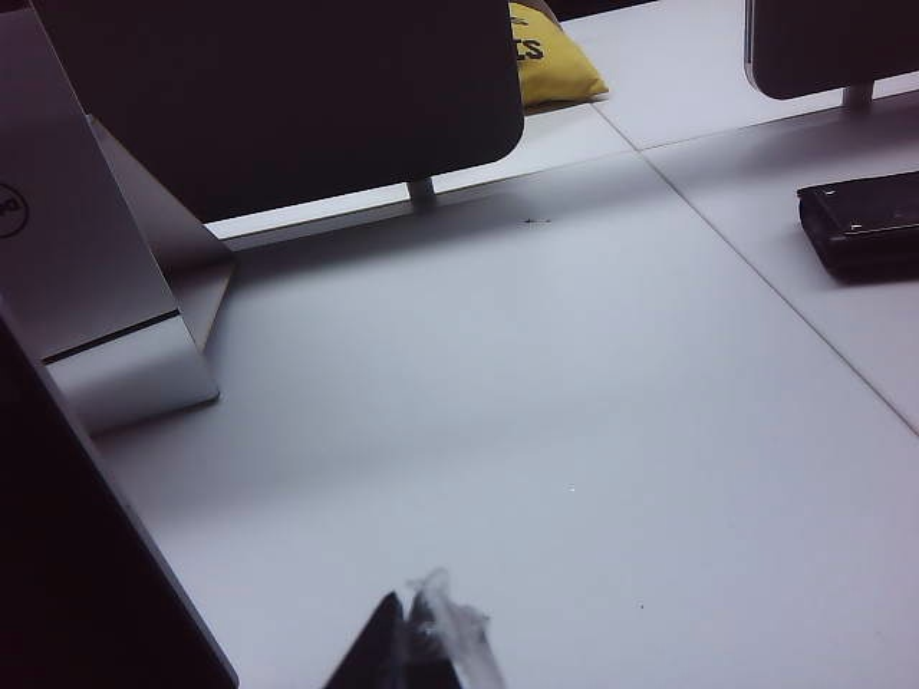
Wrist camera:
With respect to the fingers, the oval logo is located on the left.
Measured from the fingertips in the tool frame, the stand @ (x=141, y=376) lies 18.2 cm to the left, 13.0 cm down and 24.2 cm forward.
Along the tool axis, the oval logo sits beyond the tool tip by 23.4 cm.
